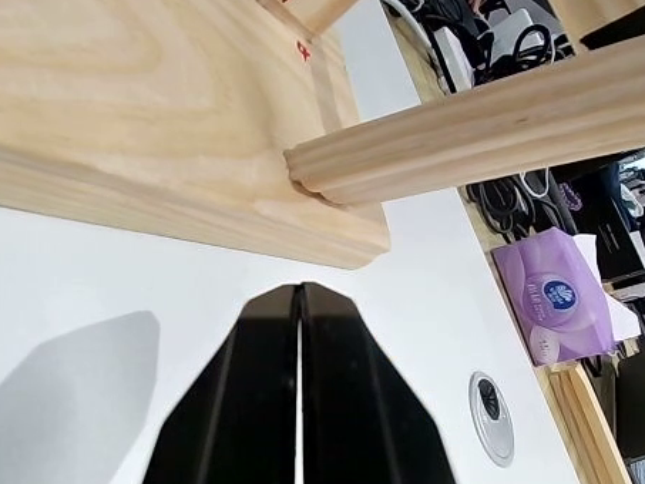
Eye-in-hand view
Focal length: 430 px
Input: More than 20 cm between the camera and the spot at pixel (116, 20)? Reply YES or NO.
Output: NO
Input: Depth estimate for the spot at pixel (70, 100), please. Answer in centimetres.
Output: approx. 10.4 cm
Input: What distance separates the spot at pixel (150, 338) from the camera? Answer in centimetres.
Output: approx. 12.4 cm
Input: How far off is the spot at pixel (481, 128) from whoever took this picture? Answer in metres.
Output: approx. 0.137 m
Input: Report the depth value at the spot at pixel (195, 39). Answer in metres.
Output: approx. 0.151 m
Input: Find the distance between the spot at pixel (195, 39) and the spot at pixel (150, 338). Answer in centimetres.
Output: approx. 10.2 cm
